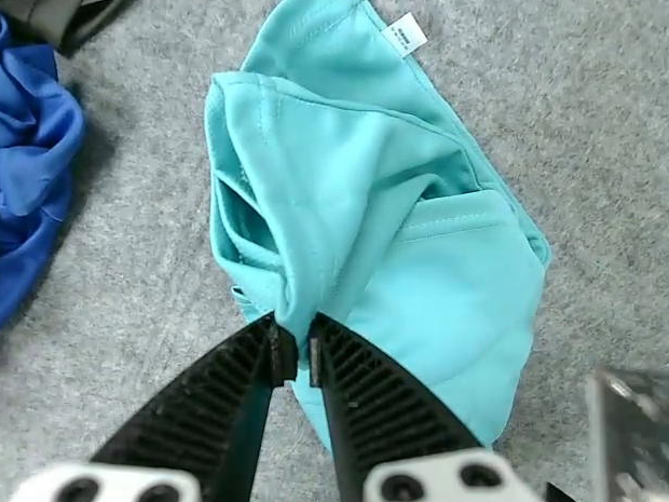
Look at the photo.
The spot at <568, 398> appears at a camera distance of 10.4 inches.
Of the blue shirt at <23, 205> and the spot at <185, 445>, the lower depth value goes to the spot at <185, 445>.
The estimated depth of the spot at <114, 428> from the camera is 10.0 inches.
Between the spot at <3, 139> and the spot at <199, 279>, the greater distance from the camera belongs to the spot at <199, 279>.
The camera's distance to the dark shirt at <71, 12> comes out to 7.4 inches.
